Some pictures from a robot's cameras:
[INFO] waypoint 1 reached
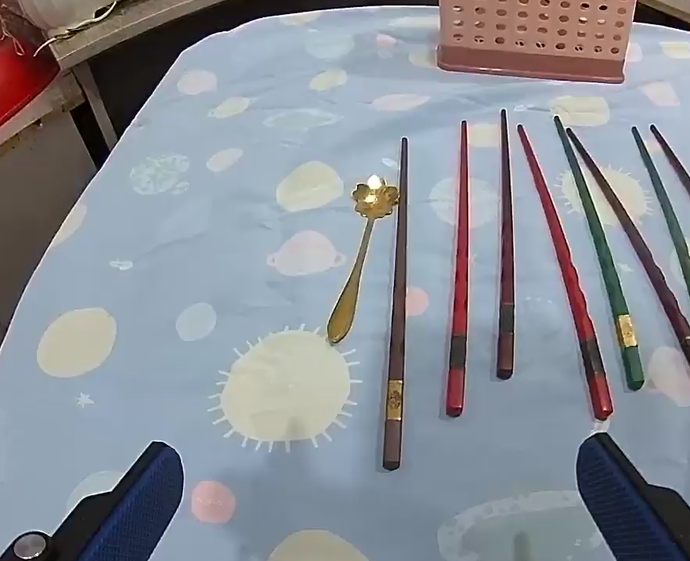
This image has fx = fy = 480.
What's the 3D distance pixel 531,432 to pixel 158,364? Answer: Around 19 cm.
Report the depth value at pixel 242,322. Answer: Somewhere near 25 cm.
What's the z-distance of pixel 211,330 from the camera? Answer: It's roughly 25 cm from the lens.
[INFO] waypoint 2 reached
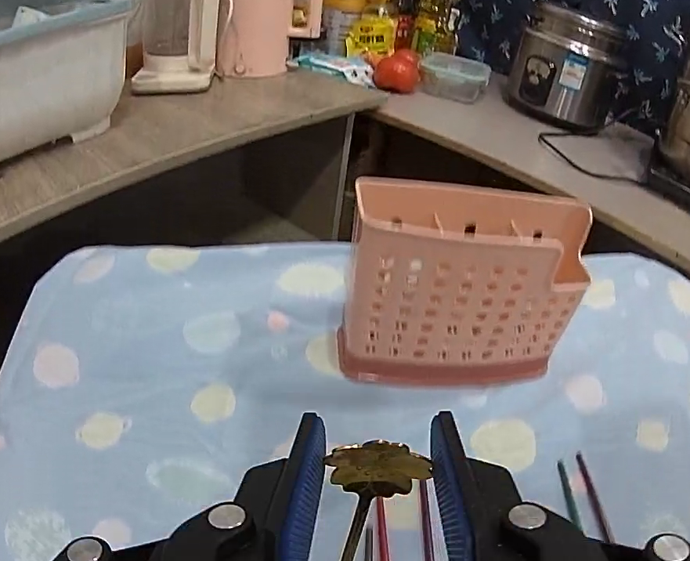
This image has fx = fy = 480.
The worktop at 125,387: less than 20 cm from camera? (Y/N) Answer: N
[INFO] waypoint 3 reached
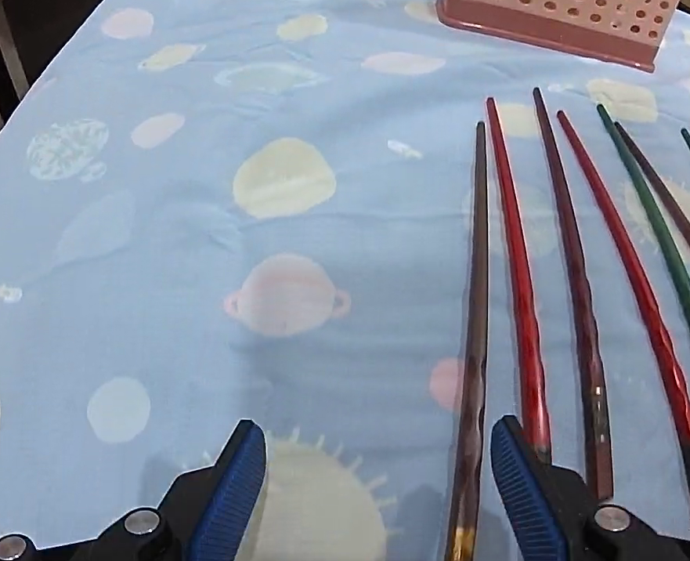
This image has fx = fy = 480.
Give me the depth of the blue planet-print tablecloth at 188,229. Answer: Estimated at 19 cm.
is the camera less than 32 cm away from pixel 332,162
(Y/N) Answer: Y
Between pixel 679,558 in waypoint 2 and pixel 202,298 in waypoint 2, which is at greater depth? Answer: pixel 202,298 in waypoint 2
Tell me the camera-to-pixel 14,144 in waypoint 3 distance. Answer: Depth: 23 cm.
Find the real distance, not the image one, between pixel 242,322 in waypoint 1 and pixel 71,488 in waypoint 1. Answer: I'd say 13 cm.
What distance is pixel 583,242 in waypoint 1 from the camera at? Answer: That's 26 cm.
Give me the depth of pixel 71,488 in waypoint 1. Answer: Depth: 19 cm.
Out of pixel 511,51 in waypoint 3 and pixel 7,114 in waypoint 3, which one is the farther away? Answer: Pixel 7,114 in waypoint 3 lies farther out.
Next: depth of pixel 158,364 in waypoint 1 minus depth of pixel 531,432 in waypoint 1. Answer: Just about 5 cm.
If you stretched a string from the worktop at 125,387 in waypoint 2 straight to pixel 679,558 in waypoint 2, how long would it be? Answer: About 37 cm apart.
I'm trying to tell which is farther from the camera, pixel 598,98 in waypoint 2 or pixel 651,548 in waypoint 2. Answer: Pixel 598,98 in waypoint 2, by depth.
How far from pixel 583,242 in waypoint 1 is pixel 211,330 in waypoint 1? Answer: My estimate is 22 cm.
